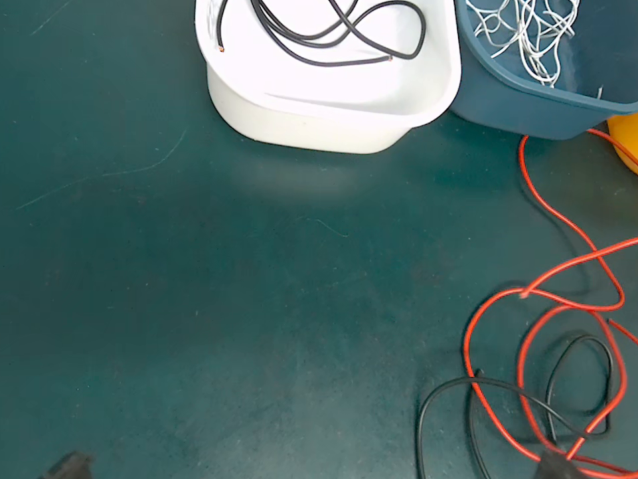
Operator: Estimate depth: the surface at (x=76, y=27). Use centimeters. No need to be exact.
Robot: 29 centimetres
Operator: Depth reading at the surface at (x=534, y=452) (centimeters)? No need to be exact.
Robot: 30 centimetres
Operator: Let me know the depth of the surface at (x=433, y=99). Use centimeters. No need to be exact.
Robot: 28 centimetres
Operator: Figure out whether the surface at (x=47, y=79) or the surface at (x=58, y=453) is nearer the camera.
Robot: The surface at (x=58, y=453)
